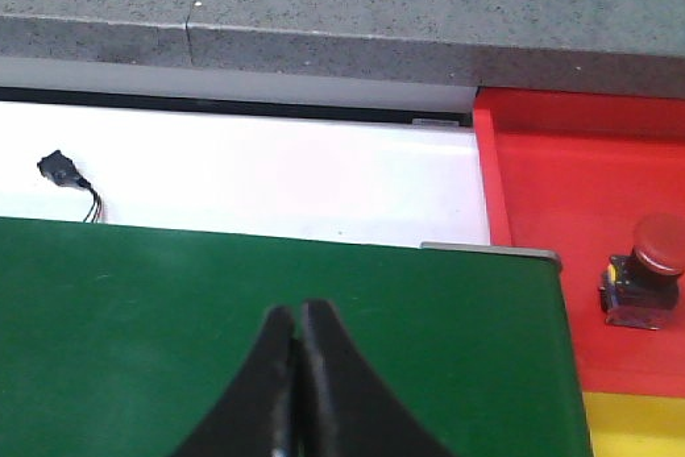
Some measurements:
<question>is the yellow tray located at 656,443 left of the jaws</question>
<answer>Nope</answer>
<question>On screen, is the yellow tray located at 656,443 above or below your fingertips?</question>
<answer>The yellow tray located at 656,443 appears below the fingertips in the picture.</answer>
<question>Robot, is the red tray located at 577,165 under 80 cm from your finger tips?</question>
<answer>Yep</answer>
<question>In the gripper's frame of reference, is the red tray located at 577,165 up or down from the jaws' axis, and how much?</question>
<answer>The gripper should go 9.4 cm down.</answer>
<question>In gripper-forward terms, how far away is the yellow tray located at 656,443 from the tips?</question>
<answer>18.2 cm from the fingertips.</answer>
